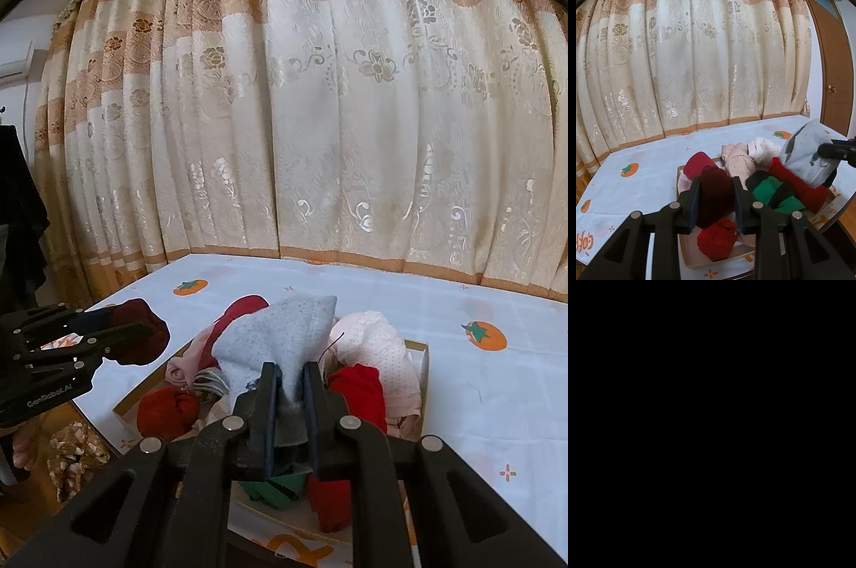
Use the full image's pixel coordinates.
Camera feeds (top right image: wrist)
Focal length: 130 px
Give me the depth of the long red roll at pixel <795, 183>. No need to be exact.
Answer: 21 cm
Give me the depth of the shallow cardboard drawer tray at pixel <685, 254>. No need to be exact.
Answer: 14 cm
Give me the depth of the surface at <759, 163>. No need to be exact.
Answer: 31 cm
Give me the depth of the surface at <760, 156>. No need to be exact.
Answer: 31 cm
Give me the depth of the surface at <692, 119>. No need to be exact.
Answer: 60 cm
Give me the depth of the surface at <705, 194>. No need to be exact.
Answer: 10 cm
